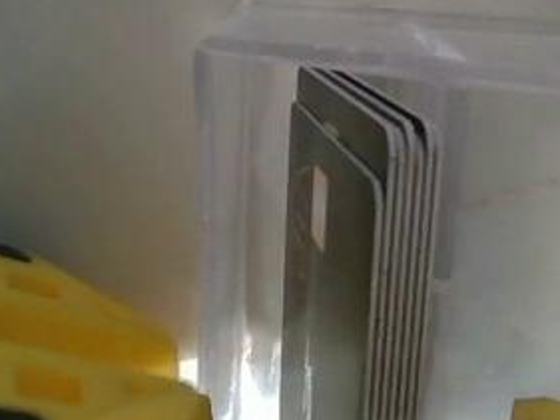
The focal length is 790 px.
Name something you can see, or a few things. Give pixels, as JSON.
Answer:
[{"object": "cards", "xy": [355, 331]}]

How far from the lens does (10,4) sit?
0.158 m

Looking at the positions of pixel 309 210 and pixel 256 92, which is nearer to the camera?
pixel 309 210

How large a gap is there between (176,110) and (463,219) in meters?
0.058

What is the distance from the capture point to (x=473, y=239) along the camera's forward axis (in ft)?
0.440

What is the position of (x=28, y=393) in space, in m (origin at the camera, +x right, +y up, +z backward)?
(-0.035, -0.026, -0.116)

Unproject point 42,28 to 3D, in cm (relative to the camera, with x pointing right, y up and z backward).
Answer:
(-4.7, 3.6, -15.7)

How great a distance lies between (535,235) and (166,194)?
0.232 ft

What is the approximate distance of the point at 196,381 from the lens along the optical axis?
0.547 ft

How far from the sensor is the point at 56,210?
0.168 m

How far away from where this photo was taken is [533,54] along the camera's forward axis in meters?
0.122

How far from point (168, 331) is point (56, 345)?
2.9 cm

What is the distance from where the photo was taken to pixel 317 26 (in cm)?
13.2

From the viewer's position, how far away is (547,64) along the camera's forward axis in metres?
0.121

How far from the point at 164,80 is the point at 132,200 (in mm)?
26

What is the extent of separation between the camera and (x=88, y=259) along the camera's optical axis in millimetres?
168

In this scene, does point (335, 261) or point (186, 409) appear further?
point (335, 261)

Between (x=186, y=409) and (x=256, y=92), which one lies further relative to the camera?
(x=256, y=92)
